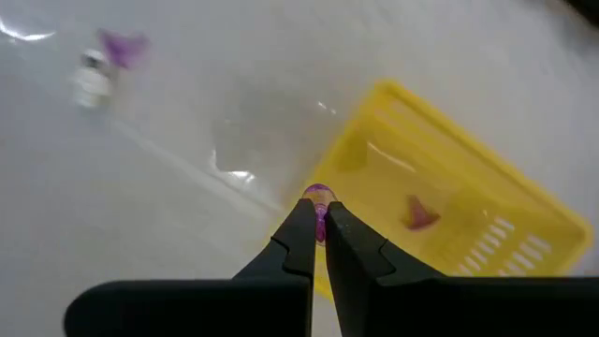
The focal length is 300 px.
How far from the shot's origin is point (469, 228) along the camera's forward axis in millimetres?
222

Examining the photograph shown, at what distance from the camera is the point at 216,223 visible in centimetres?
21.6

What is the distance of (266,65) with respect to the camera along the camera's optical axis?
0.647 feet

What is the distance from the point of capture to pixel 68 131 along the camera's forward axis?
0.652 ft

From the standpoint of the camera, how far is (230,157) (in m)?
0.21

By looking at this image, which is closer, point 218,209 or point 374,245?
point 374,245

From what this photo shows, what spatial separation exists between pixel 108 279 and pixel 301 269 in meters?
0.22

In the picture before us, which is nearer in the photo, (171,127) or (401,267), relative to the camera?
(401,267)

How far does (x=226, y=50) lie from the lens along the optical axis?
194 mm

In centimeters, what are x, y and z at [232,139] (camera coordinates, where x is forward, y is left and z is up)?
(20.5, 4.3, 1.8)

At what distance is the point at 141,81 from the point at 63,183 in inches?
3.49

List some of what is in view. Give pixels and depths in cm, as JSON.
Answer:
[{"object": "yellow tray", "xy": [487, 187], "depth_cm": 20.3}]

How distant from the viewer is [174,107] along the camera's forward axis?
199 mm

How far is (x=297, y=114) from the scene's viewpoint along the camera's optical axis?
204 mm

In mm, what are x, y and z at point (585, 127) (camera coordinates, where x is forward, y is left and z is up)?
(216, -207, 28)

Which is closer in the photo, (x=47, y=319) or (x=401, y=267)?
(x=401, y=267)

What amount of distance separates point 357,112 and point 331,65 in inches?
1.40

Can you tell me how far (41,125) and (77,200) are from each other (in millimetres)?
53
